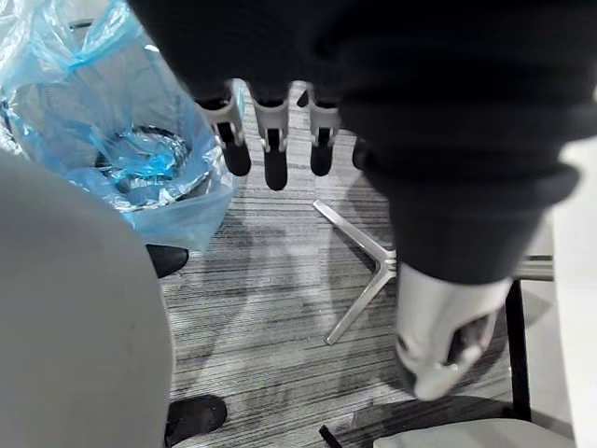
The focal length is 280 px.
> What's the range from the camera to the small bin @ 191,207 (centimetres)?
It's about 31.2cm away.
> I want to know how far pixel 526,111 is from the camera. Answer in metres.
0.043m from the camera.
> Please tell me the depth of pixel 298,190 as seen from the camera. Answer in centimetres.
I'd estimate 66.9cm.
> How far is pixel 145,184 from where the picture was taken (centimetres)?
Looks like 52.1cm.
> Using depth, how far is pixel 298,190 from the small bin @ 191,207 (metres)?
Somewhere around 0.379m.
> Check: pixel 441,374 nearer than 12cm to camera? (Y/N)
Y.
